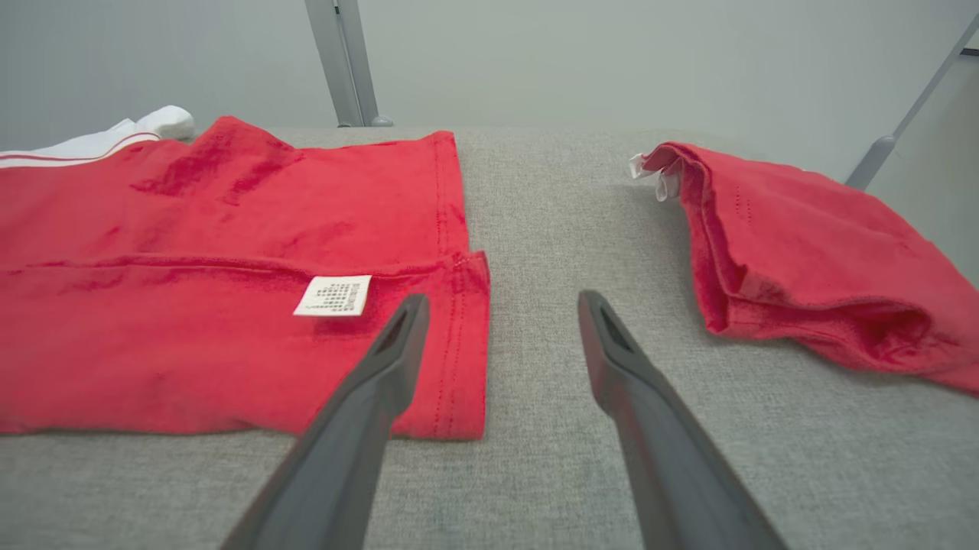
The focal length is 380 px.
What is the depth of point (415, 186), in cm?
26.3
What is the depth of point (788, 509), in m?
0.133
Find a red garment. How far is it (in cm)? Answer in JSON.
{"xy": [171, 239], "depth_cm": 21.3}
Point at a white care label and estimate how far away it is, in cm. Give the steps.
Position in the image: (334, 299)
Edge pixels: (304, 295), (366, 295)
Apparent span = 366 - 304 = 62 px
Real span ≈ 2.8 cm
Distance = focal length × real span / apparent span = 380 × 2.8 / 62 = 17.2 cm
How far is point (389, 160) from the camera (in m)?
0.287
